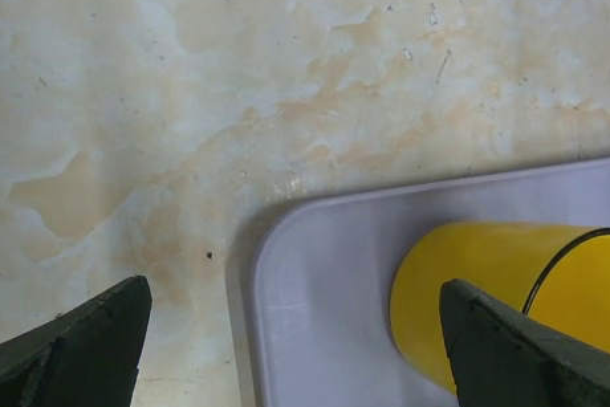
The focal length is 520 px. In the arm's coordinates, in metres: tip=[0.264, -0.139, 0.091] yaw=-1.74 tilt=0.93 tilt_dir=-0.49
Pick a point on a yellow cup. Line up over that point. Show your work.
Yellow cup: pixel (596, 284)
Spot straight below the gripper: (227, 270)
Error right in the picture ≈ 0.150 m
Error up in the picture ≈ -0.008 m
Picture right, in the arm's axes = (cos(yaw), sin(yaw)) = (cos(-1.74), sin(-1.74)) = (-0.168, -0.986)
Picture up, in the arm's axes = (-sin(yaw), cos(yaw)) = (0.986, -0.168)
Move = error right × picture right + error up × picture up = 0.150 × (-0.168, -0.986) + (-0.008) × (0.986, -0.168) = (-0.033, -0.147) m
Goal = tip + move = (0.264, -0.139) + (-0.033, -0.147) = (0.231, -0.286) m
Length of the move = √((-0.033)² + (-0.147)²) = 0.151 m
Lined up before the move (within 0.02 m)? 0.151 ≥ 0.02, so no
